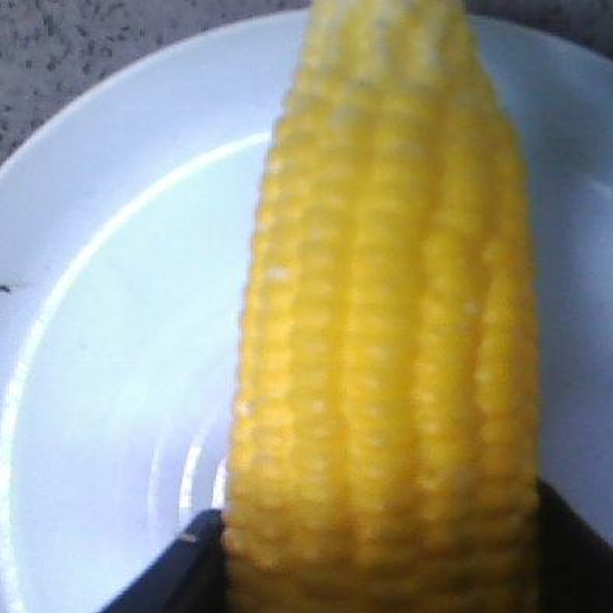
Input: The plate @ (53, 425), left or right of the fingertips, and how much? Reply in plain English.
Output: Close to 69 millimetres left.
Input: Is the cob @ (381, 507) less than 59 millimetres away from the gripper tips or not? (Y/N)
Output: Y.
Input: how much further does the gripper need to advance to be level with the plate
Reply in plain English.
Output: 47 millimetres in the pointing direction.
